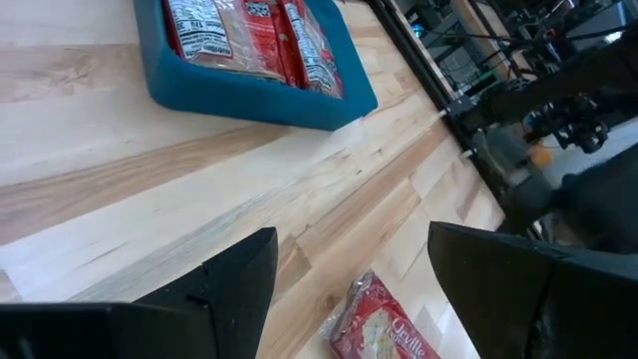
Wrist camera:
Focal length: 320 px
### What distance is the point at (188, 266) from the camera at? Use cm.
27.1

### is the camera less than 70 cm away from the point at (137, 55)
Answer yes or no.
Yes

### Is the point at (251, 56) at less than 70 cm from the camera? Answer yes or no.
Yes

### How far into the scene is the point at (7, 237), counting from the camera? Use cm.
20.0

